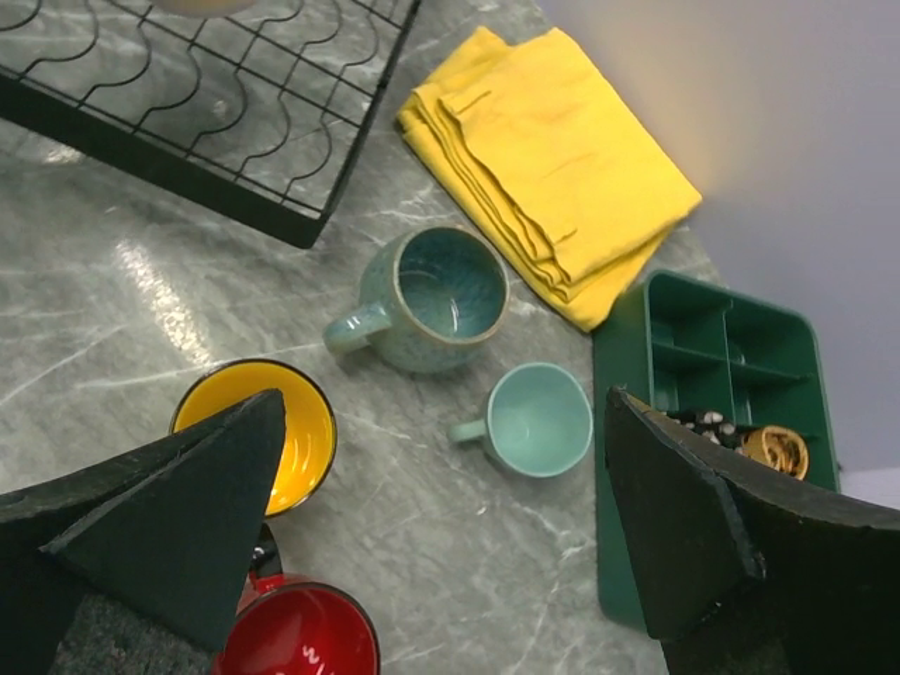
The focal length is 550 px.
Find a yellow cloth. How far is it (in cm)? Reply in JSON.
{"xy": [521, 127], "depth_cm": 52.7}
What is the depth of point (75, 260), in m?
0.362
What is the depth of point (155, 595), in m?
0.088
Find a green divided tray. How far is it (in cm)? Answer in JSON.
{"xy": [710, 336], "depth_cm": 53.9}
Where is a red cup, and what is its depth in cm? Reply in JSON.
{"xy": [301, 626], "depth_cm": 35.6}
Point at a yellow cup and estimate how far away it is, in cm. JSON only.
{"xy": [311, 432], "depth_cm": 33.1}
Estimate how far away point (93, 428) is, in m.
0.342
